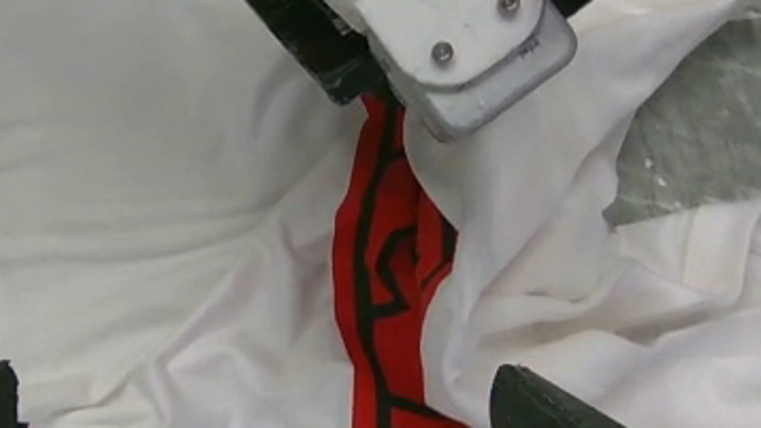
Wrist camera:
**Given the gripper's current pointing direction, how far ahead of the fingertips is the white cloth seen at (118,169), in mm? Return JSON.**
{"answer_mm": 223}

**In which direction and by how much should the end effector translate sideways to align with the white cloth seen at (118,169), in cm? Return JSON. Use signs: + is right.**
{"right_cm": -7.7}

